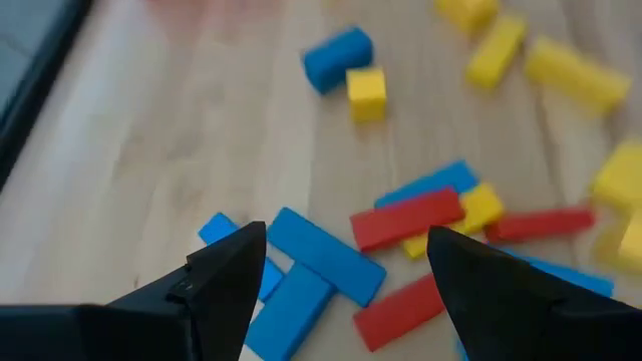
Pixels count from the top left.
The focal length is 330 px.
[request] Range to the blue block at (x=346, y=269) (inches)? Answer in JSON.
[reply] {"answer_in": 8.9}
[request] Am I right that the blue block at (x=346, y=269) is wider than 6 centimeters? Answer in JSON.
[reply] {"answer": false}
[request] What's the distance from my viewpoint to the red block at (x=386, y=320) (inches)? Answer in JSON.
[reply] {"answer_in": 8.3}
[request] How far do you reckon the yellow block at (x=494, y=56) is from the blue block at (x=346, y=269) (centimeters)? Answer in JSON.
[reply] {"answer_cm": 22.5}
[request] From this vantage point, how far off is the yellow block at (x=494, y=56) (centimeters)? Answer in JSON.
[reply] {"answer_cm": 28.4}
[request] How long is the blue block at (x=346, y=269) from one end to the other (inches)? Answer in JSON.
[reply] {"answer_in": 3.6}
